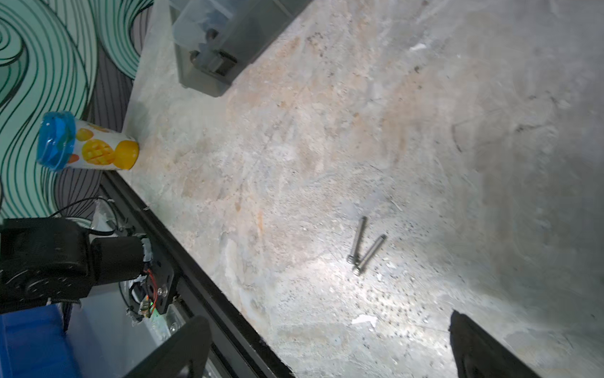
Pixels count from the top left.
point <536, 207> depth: 13 cm
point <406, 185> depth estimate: 18 cm
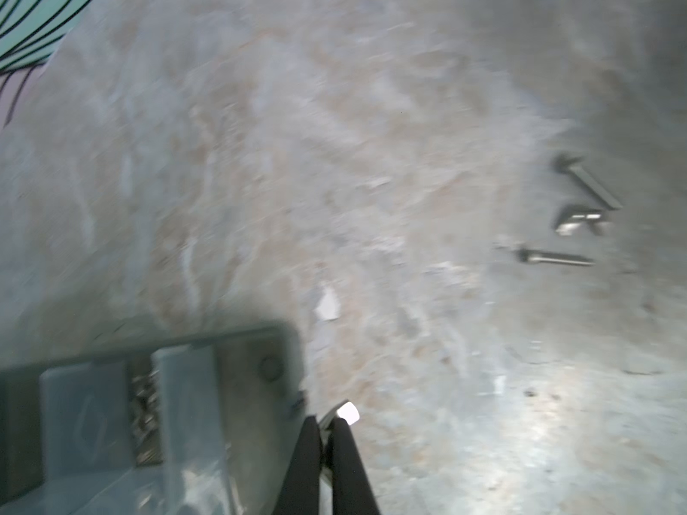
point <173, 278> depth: 20 cm
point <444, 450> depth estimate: 18 cm
